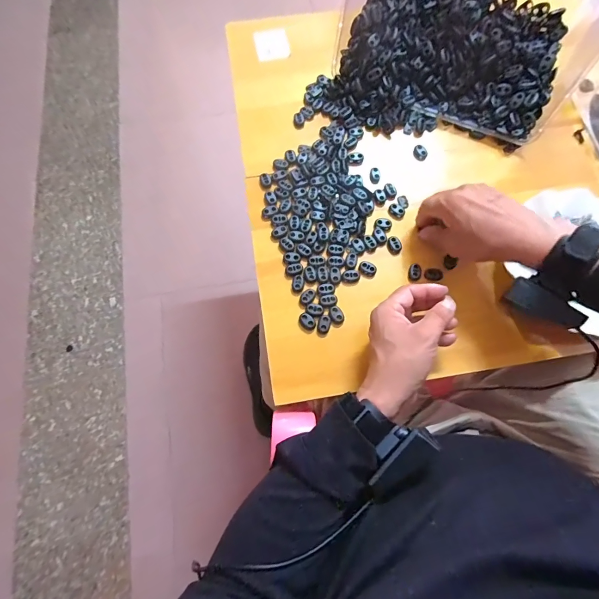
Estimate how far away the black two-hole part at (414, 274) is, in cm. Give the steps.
Edge pixels: (415, 263), (415, 282)
Physical span ~ 2.3 cm
Apparent span = 282 - 263 = 19 px
Focal length ~ 360 px
Distance = focal length * physical span / apparent span = 360 * 2.3 / 19 = 43.6 cm
